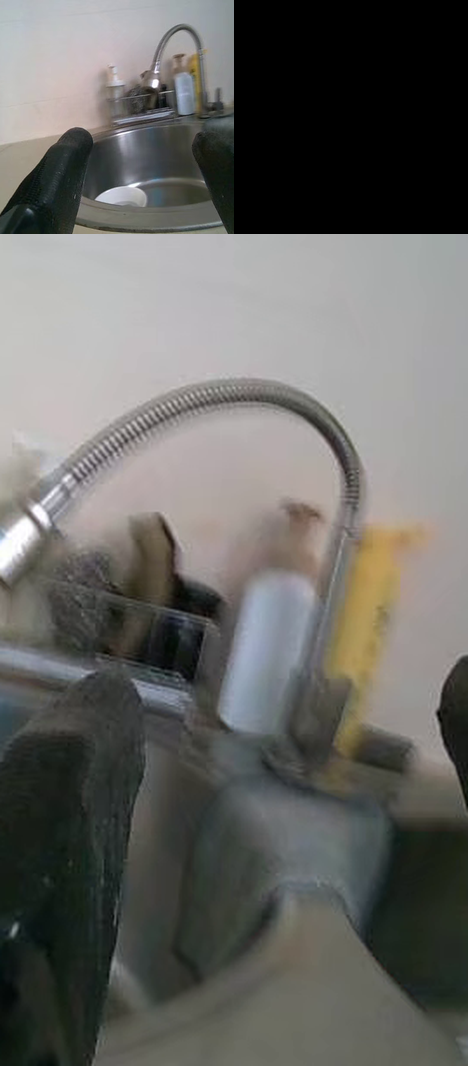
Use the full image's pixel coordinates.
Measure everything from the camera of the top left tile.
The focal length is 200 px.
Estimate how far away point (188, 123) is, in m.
0.574
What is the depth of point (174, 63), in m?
0.654
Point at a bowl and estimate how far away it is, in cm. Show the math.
Location: (122, 196)
Edges: (101, 193), (147, 197)
Size in the image = sqrt((147 - 101)**2 + (197 - 193)**2) = 46 px
Real size ~ 11.2 cm
Distance from the camera = focal length * real size / size in the image = 200 * 11.2 / 46 = 48.7 cm
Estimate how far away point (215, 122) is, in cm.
52.2
